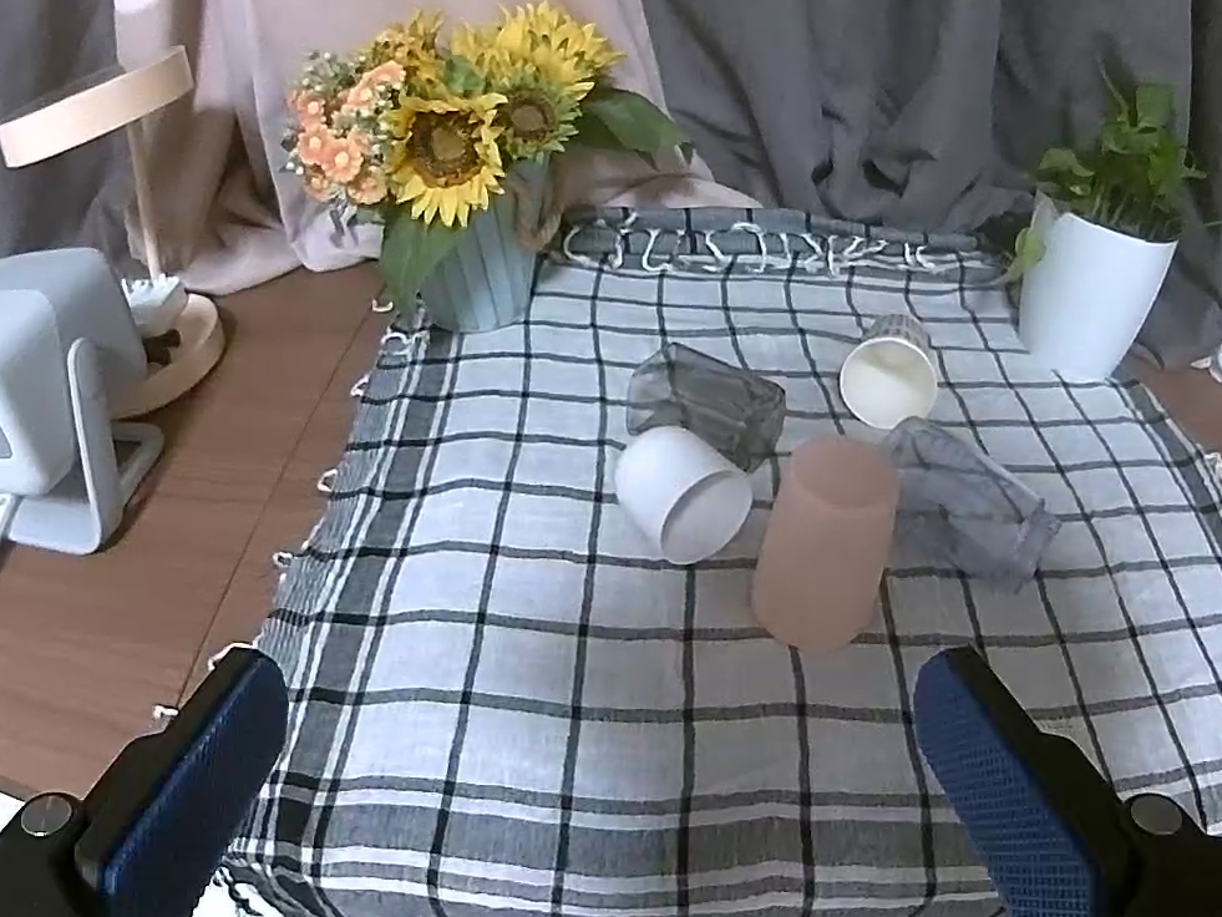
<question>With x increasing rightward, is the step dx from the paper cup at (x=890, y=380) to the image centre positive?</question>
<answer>no</answer>
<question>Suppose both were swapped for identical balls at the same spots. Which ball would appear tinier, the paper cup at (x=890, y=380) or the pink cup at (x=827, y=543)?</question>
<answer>the paper cup</answer>
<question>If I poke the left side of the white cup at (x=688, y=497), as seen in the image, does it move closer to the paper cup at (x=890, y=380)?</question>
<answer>yes</answer>
